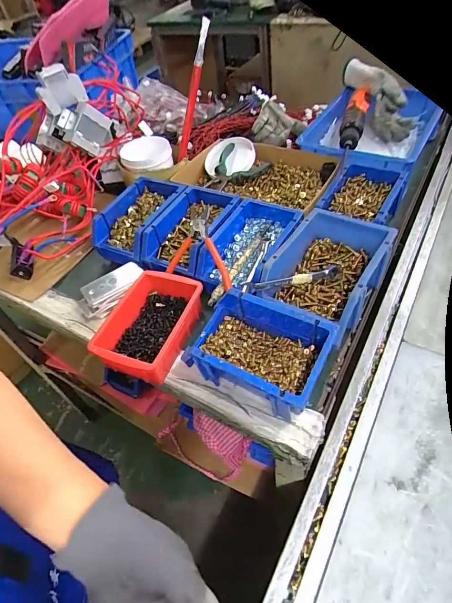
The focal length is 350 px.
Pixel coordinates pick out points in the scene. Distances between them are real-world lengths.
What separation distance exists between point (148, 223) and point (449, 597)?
0.545 meters

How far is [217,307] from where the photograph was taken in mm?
461

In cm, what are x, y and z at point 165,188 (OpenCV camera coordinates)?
(-10.8, -20.0, 61.8)

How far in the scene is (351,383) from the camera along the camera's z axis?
44.4cm

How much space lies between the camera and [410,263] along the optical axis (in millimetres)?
559

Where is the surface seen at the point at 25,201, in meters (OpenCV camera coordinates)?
(-0.366, -0.182, 0.638)

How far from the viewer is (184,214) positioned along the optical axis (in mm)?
603

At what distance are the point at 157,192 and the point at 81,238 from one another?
15.8cm

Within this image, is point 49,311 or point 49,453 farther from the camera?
point 49,311

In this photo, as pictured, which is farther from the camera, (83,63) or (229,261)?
(83,63)

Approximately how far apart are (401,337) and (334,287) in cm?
11.2

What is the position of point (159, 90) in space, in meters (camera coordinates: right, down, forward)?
(-0.161, -0.510, 0.845)

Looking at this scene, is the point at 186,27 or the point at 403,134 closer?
the point at 403,134

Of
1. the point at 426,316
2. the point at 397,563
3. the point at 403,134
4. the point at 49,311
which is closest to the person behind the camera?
the point at 397,563

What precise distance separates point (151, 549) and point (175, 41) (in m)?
2.061

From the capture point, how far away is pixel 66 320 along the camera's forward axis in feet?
1.715

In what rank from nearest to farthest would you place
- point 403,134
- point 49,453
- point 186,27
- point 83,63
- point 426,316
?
point 49,453 → point 426,316 → point 403,134 → point 83,63 → point 186,27

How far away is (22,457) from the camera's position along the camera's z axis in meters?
0.263

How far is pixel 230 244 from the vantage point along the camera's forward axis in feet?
1.770

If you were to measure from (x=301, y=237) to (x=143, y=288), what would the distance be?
0.238m

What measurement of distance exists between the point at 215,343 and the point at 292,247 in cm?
17.0

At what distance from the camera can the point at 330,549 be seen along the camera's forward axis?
34.3 centimetres

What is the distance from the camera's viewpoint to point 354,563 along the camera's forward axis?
334 millimetres
